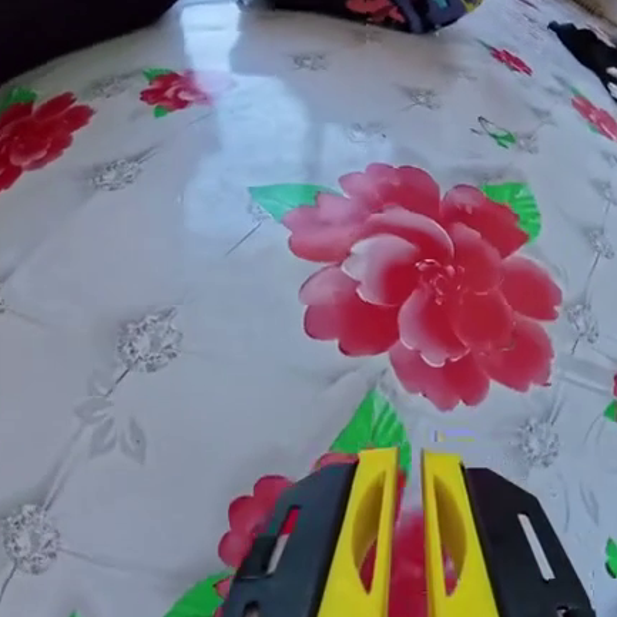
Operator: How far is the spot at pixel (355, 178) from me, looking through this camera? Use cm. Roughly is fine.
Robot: About 33 cm.
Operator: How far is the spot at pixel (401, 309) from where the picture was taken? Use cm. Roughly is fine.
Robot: About 27 cm.
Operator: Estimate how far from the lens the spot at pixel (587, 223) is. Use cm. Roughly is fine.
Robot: About 36 cm.
